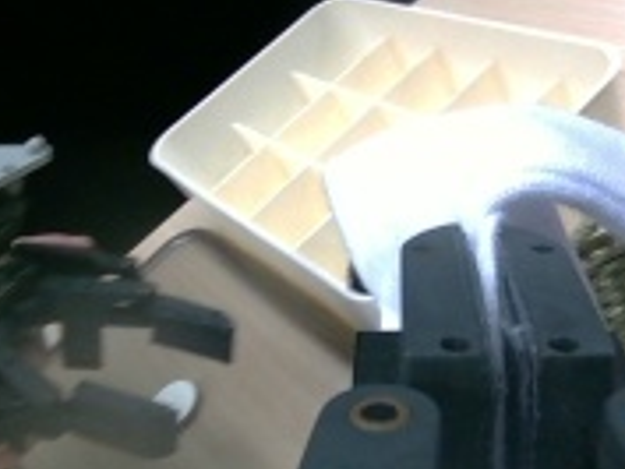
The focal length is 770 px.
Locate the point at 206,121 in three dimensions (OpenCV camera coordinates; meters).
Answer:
(-0.077, -0.085, 0.588)

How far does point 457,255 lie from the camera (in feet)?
0.32

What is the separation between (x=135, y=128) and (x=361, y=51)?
0.93 m

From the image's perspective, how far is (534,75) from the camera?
0.47 m

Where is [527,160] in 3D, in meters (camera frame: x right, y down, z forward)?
(0.033, -0.011, 0.115)

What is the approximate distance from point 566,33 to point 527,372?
1.765ft

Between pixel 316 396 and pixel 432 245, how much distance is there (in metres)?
0.34

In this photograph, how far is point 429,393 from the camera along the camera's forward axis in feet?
0.25

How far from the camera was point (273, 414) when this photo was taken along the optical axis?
0.44 metres

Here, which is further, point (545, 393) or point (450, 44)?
point (450, 44)

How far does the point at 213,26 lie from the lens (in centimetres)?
147.4

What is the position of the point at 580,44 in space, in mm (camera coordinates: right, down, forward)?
(149, -106, 412)

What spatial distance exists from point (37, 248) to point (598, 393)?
0.33 metres

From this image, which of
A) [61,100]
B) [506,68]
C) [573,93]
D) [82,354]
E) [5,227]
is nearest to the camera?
[5,227]

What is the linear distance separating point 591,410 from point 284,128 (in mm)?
495

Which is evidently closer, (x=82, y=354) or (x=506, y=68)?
(x=82, y=354)

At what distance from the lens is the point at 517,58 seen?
470 mm

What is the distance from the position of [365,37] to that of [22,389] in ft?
1.30

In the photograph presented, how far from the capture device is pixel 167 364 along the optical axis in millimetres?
520

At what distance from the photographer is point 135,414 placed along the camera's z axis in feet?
0.95

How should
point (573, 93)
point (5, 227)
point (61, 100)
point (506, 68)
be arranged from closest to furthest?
point (5, 227), point (573, 93), point (506, 68), point (61, 100)

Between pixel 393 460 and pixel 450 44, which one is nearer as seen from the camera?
pixel 393 460

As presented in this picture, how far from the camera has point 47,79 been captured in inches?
53.13
